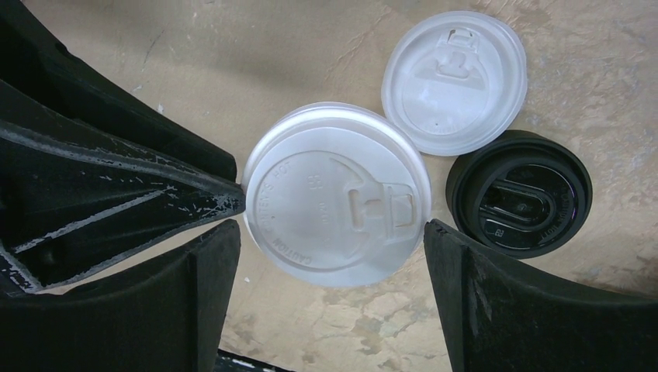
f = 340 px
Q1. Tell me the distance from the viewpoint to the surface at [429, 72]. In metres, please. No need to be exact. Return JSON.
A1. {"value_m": 0.23}

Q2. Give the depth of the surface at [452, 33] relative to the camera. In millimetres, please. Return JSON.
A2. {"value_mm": 216}

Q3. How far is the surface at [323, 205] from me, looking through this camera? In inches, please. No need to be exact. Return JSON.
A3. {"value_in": 6}

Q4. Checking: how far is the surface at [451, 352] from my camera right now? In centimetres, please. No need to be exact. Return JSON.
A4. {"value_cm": 11}

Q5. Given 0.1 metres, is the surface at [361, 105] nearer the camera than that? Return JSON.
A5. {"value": false}

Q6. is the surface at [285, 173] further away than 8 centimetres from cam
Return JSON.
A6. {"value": true}

